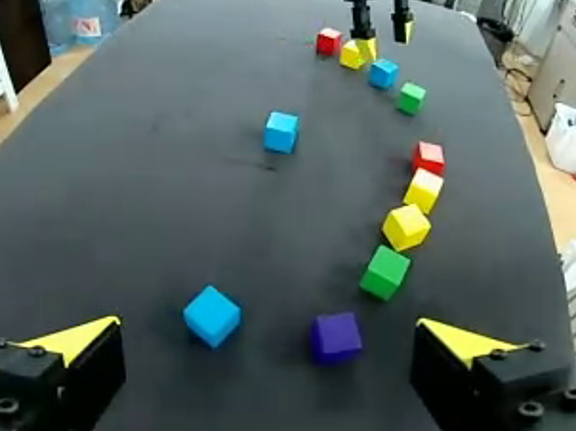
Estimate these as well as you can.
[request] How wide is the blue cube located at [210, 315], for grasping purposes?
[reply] Approximately 3.8 centimetres.
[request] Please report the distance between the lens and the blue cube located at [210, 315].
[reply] 27.9 centimetres, roughly.
